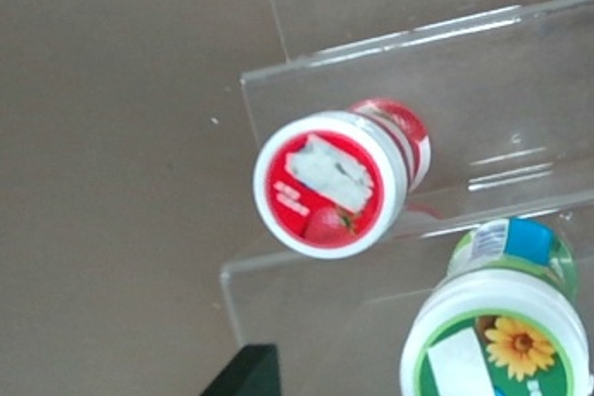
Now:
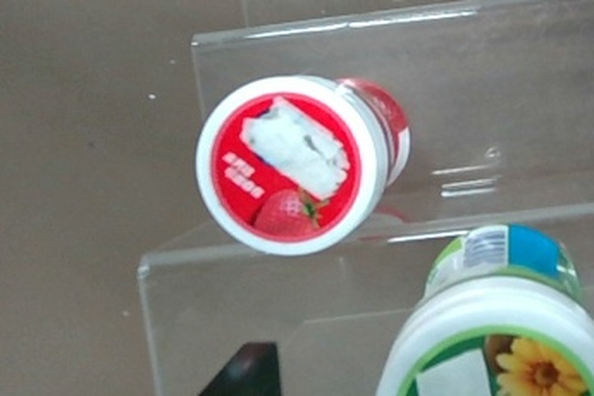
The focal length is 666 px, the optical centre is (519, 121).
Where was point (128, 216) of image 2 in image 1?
[207, 224]
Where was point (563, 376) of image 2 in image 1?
[537, 342]
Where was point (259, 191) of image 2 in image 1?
[305, 211]
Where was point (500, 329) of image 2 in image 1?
[485, 312]
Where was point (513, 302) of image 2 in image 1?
[495, 290]
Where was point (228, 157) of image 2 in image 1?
[278, 185]
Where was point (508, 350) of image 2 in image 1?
[493, 326]
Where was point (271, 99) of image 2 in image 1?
[305, 136]
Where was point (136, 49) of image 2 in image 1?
[196, 81]
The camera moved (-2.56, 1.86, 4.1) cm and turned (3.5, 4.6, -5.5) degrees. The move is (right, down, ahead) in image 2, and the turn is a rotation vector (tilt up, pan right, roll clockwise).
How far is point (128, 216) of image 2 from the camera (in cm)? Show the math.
Match in image 1: (207, 224)
Lens distortion: small
With the camera's turn undone = (207, 224) rotated by (-3.5, -4.6, 5.5) degrees = (124, 237)
Parallax in y = 237 − 216 = 21 px
Pixels from centre = 237 − 121 = 116 px
Depth = (focal length × move down − pixels from centre × move ahead) / parallax = (666 × 1.86 − 116 × 4.1) / 21 = (1238.76 − 475.6) / 21 = 763.16 / 21 = 36.3 cm
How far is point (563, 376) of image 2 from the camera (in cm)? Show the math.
Match in image 1: (537, 342)
Lens distortion: small
With the camera's turn undone = (537, 342) rotated by (-3.5, -4.6, 5.5) degrees = (460, 387)
Parallax in x = 460 − 563 = -103 px
Pixels from centre = 460 − 519 = -59 px
Depth = (focal length × move right − pixels from centre × move ahead) / parallax = (666 × (-2.56) − (-59) × 4.1) / (-103) = (-1704.96 − (-241.9)) / (-103) = -1463.06 / (-103) = 14.2 cm
